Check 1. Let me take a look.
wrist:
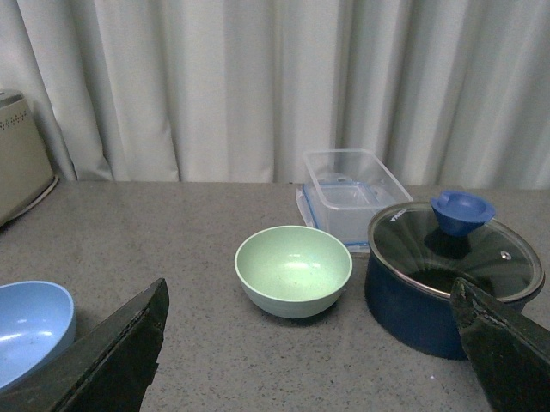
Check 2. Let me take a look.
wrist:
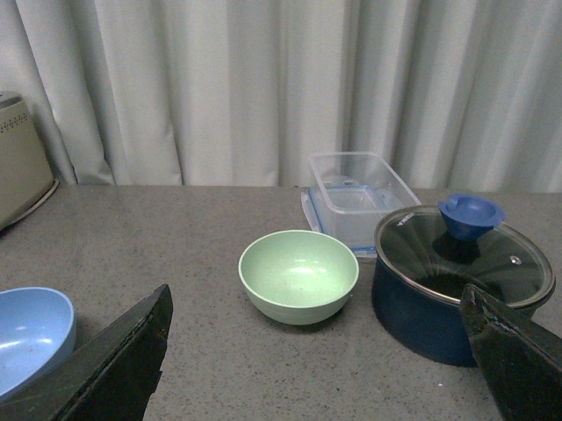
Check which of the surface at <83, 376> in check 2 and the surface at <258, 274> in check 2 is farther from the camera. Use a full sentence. Of the two, the surface at <83, 376> in check 2 and the surface at <258, 274> in check 2, the farther is the surface at <258, 274> in check 2.
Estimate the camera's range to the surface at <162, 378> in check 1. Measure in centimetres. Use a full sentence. By my estimate, the surface at <162, 378> in check 1 is 33.3 centimetres from the camera.
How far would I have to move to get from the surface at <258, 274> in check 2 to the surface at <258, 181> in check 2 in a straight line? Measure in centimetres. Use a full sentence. The real-world distance between the surface at <258, 274> in check 2 and the surface at <258, 181> in check 2 is approximately 31.7 centimetres.
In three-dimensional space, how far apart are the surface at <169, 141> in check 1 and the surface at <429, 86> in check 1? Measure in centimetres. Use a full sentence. The surface at <169, 141> in check 1 and the surface at <429, 86> in check 1 sit about 49.6 centimetres from each other.
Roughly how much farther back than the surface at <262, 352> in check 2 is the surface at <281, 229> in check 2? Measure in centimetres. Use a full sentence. Measured from the camera, the surface at <281, 229> in check 2 sits behind the surface at <262, 352> in check 2 by 20.7 centimetres.
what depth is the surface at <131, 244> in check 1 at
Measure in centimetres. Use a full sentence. The estimated depth of the surface at <131, 244> in check 1 from the camera is 52.7 centimetres.
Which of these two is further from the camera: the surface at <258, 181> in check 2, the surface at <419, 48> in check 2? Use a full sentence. Of the pair the surface at <258, 181> in check 2 and the surface at <419, 48> in check 2, the one farther out is the surface at <258, 181> in check 2.
